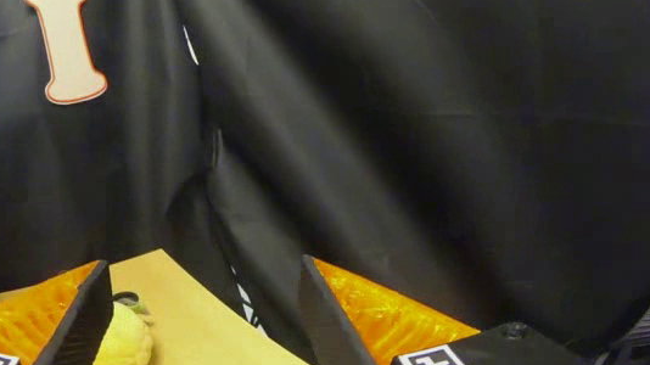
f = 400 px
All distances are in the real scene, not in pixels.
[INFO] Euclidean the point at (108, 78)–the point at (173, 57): 19.4 cm
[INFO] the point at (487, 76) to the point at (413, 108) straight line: 14.2 cm
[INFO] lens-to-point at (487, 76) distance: 54.5 cm
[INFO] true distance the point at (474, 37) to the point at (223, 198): 75.9 cm
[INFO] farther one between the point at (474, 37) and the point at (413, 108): the point at (413, 108)
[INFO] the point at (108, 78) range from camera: 78.3 cm
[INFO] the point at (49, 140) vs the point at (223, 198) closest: the point at (49, 140)
